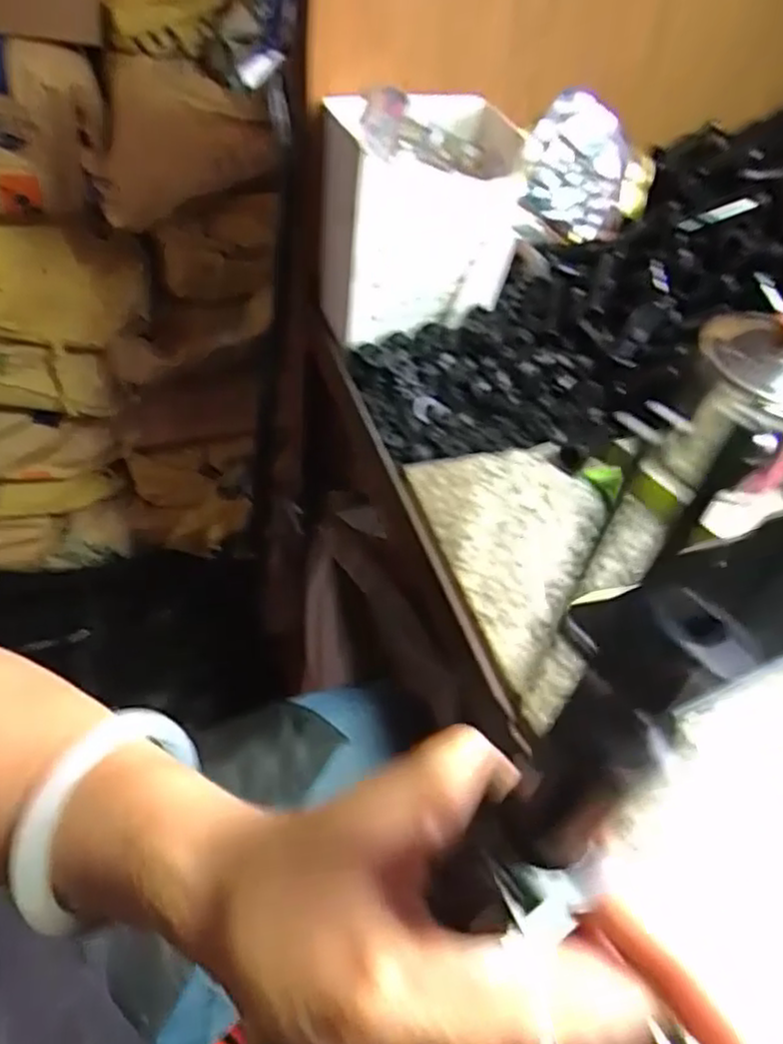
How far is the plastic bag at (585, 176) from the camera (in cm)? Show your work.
Endpoints: (583, 88), (583, 243)
True size ~ 12.3 cm
Size in the image = 243 - 88 = 155 px
Focal length ~ 720 px
Distance from the camera = focal length * true size / size in the image = 720 * 12.3 / 155 = 57.1 cm
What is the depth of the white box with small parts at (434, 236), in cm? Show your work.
Endpoints: (414, 93), (414, 329)
True size ~ 16.9 cm
Size in the image = 329 - 93 = 236 px
Distance from the camera = focal length * true size / size in the image = 720 * 16.9 / 236 = 51.6 cm
